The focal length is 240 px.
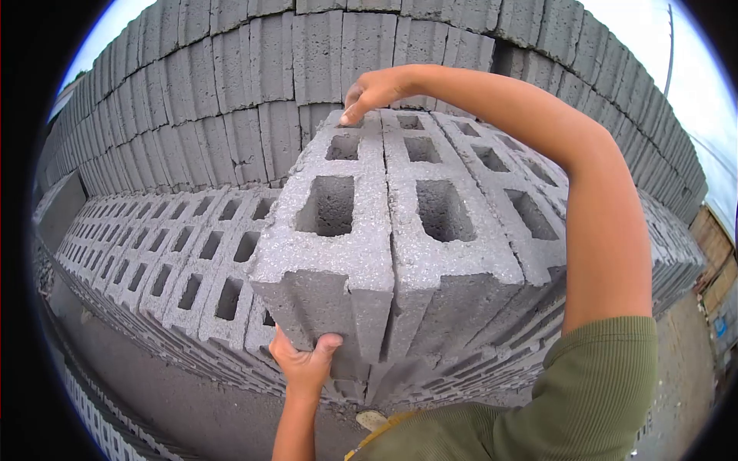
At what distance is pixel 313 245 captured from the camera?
0.502 feet

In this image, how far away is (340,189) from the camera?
0.762ft

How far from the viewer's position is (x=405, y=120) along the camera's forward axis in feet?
1.324

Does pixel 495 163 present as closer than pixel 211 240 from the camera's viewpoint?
Yes

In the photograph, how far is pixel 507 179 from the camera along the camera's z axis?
0.259 m

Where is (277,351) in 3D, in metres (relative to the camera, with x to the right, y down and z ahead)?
(-0.125, 0.124, 0.208)

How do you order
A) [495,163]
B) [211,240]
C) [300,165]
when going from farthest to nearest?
[211,240] → [495,163] → [300,165]

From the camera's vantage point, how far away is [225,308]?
0.328 metres

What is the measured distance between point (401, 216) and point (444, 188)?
0.263 ft

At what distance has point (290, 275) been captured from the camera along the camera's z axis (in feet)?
0.464

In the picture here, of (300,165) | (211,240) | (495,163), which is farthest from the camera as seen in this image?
(211,240)

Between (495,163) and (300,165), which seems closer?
(300,165)

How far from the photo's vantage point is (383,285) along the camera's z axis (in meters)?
0.140

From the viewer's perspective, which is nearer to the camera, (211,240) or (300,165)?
(300,165)

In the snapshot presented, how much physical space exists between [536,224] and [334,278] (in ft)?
0.731

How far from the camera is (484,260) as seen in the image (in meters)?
0.163

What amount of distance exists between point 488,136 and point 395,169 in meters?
0.233

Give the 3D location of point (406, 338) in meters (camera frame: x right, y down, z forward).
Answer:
(0.011, 0.097, 0.207)

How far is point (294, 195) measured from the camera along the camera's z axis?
0.190m

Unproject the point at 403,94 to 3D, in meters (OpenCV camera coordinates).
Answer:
(0.010, -0.163, 0.237)

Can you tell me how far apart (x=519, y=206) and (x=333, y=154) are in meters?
0.264

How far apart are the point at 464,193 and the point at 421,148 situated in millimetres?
139

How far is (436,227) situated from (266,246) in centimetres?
19.6
